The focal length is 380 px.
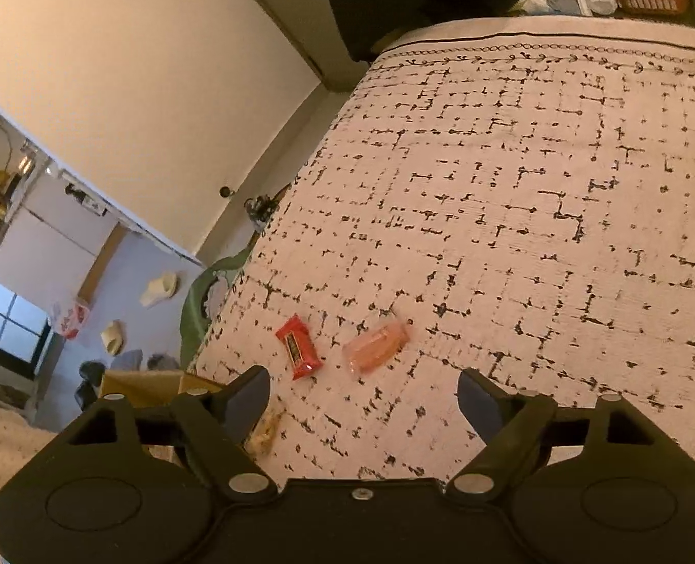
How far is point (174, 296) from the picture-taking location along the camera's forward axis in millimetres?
1425

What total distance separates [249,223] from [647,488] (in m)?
1.411

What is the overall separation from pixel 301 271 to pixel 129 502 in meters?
0.358

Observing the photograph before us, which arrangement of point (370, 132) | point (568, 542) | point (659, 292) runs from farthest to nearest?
1. point (370, 132)
2. point (659, 292)
3. point (568, 542)

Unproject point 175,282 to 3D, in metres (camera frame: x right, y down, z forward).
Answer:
(-0.689, 0.002, 1.431)

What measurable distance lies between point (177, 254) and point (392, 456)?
59.67 inches

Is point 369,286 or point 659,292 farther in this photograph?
point 369,286

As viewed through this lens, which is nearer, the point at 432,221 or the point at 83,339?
the point at 432,221

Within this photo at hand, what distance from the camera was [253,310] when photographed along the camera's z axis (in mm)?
411

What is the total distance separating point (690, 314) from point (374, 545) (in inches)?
9.75

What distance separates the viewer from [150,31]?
0.955 metres

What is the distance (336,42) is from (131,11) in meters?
0.778

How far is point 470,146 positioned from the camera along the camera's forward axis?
342mm

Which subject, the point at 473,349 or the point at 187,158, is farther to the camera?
the point at 187,158

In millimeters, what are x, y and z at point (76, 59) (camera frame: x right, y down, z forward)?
(-856, -688, 813)

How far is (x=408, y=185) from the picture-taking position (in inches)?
14.34

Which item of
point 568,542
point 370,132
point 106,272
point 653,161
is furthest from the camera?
point 106,272

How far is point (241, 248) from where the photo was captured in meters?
1.317

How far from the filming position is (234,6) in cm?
112.7

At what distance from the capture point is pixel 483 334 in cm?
26.1

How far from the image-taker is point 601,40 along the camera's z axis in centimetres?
29.8

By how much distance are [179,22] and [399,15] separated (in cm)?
99.6

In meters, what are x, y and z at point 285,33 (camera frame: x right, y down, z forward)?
(-0.264, -1.012, 1.311)
